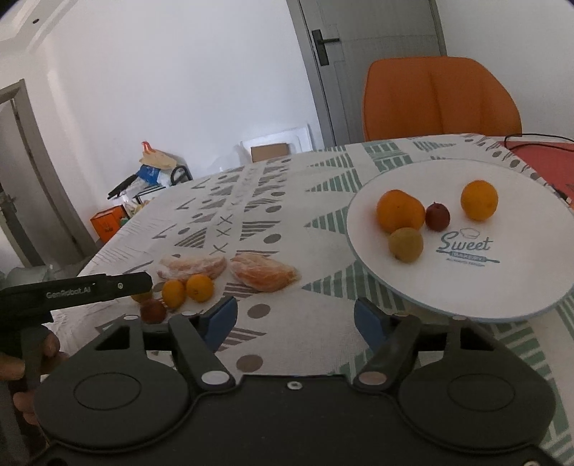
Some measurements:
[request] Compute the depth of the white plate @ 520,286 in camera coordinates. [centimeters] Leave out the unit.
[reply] 13.6
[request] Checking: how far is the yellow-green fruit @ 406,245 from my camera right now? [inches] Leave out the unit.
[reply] 7.4
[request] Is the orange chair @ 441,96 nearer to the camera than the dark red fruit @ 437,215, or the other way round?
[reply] dark red fruit
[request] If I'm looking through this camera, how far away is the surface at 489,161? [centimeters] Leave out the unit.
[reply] 29.7
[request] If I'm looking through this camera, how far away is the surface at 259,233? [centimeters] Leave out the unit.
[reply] 29.3
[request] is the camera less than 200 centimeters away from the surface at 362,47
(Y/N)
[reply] Y
